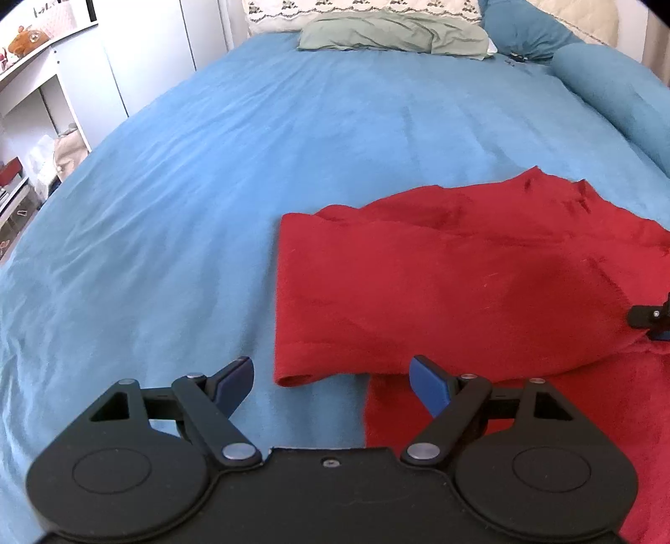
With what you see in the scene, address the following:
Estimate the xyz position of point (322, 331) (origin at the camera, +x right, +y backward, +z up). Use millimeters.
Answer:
(-7, -188, -22)

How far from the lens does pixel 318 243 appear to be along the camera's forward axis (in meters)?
0.234

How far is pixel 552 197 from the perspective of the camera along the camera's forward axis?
27.0 centimetres

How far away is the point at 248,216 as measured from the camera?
27.3cm

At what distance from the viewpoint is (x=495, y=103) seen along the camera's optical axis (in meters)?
0.444

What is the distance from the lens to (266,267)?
0.236 metres

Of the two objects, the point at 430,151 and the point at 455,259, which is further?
the point at 430,151

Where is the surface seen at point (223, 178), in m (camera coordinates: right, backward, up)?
(-0.121, -0.313, 0.129)

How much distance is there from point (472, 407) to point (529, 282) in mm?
168

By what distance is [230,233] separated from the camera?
26.0cm

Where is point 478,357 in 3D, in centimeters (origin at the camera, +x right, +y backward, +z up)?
(8.9, -17.5, -3.9)

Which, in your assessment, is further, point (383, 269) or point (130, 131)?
point (130, 131)

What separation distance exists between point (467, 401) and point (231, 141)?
0.411 meters

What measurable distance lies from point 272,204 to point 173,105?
0.464 meters

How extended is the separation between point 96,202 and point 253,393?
354 mm

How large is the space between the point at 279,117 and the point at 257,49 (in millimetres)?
684

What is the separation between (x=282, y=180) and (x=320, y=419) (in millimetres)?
237

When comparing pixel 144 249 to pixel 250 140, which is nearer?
pixel 144 249

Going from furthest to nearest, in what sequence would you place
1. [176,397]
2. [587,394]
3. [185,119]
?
[185,119] → [587,394] → [176,397]

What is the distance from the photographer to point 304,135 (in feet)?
1.183

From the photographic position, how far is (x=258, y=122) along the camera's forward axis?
398 mm

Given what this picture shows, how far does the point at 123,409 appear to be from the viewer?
78 mm

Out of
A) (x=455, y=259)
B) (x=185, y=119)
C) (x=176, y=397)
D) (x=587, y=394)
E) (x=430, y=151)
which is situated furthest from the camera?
(x=185, y=119)
